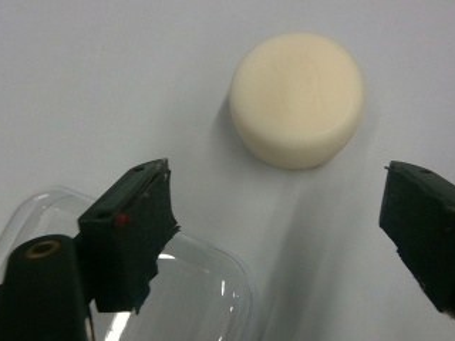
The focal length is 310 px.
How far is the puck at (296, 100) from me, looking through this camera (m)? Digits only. 0.143
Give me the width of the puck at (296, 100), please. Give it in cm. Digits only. 6.3
